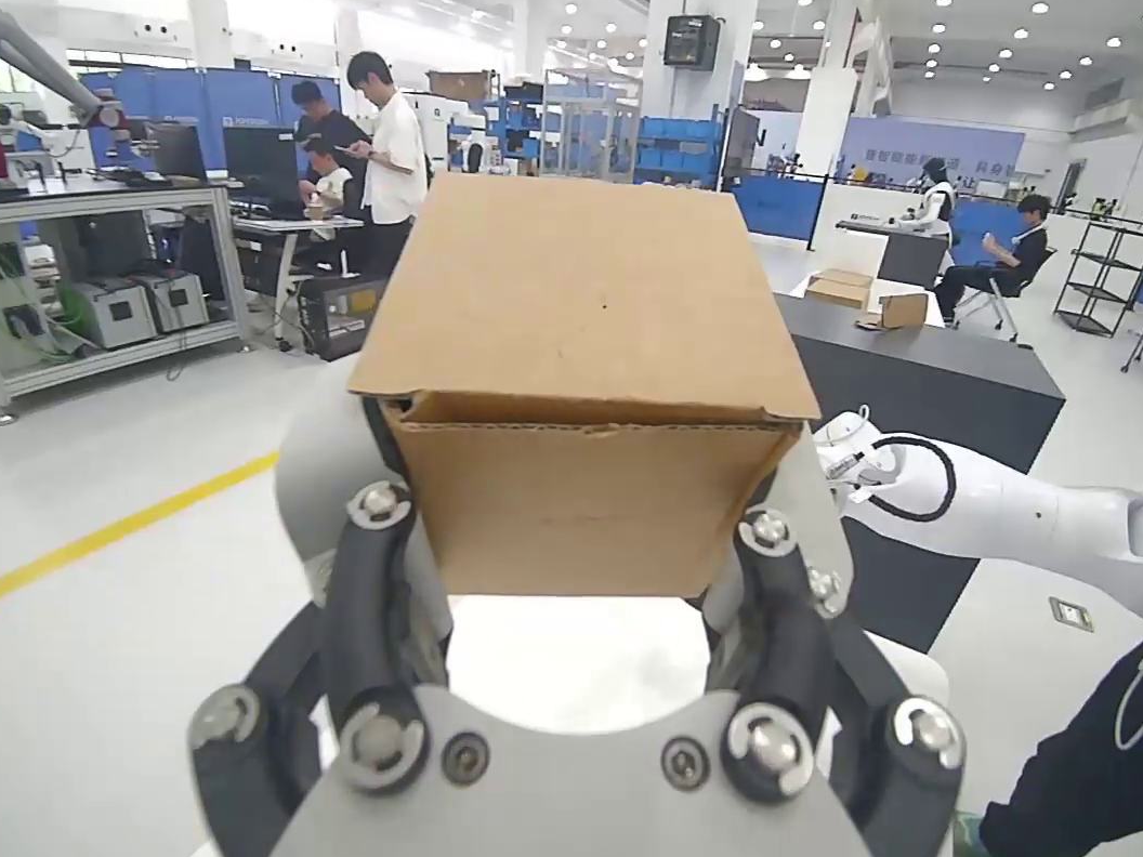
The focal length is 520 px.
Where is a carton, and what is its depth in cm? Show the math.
Position in the image: (583, 370)
Edges: (351, 380), (813, 395)
Size in the image = sqrt((813 - 351)^2 + (395 - 380)^2) = 462 px
True size ≈ 7.9 cm
Depth = focal length * true size / size in the image = 520 * 7.9 / 462 = 8.9 cm
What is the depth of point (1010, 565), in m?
1.83
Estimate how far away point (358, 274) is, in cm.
302.2
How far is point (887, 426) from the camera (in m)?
1.10
